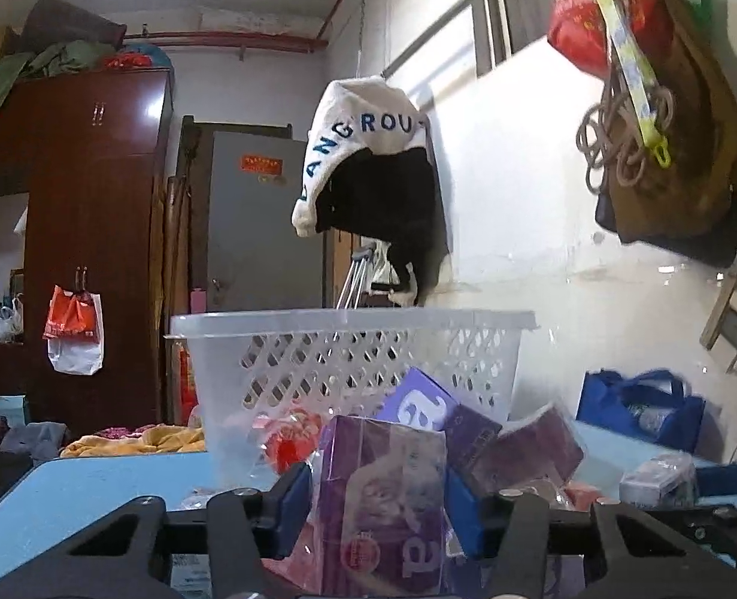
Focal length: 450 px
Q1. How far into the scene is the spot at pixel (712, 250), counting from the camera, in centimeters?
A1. 52.5

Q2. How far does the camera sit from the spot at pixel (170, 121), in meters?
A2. 2.679

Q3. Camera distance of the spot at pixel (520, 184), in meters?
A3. 1.135

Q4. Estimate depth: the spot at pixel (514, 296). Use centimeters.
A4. 115.6

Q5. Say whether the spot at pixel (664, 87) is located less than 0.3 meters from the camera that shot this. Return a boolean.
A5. false

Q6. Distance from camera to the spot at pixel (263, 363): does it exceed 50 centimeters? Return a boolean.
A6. false

